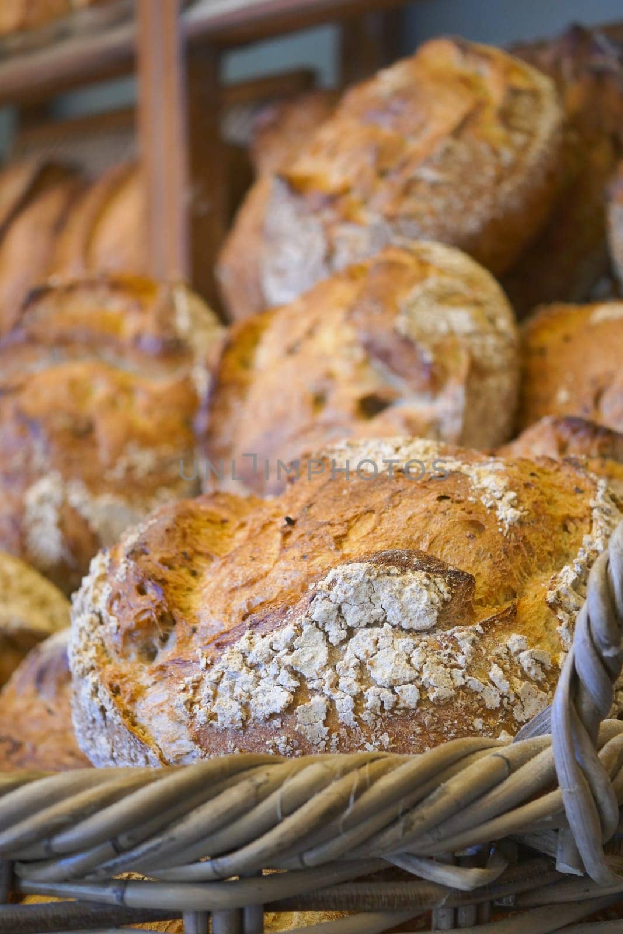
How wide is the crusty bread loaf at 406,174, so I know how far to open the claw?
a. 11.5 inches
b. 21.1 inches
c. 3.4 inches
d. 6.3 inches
d
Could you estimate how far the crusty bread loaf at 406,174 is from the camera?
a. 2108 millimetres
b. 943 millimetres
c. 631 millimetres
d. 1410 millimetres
b
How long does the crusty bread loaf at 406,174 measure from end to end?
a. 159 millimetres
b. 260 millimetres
b
